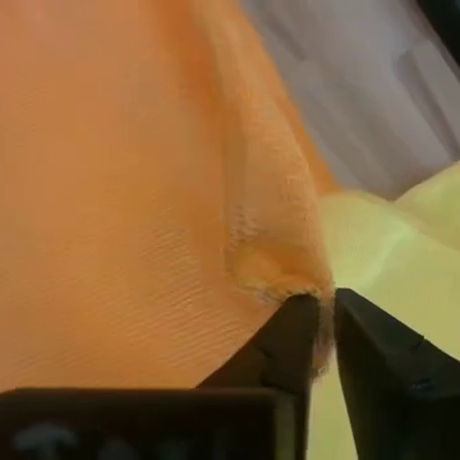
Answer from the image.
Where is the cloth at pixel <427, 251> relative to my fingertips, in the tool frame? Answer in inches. 2.4 inches to the right, then 1.0 inches down, then 3.8 inches forward
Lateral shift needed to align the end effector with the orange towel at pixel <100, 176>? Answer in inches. 3.2 inches to the left
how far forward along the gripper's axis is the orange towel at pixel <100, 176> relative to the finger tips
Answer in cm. ~6.2 centimeters
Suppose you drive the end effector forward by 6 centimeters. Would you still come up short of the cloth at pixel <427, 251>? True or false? true
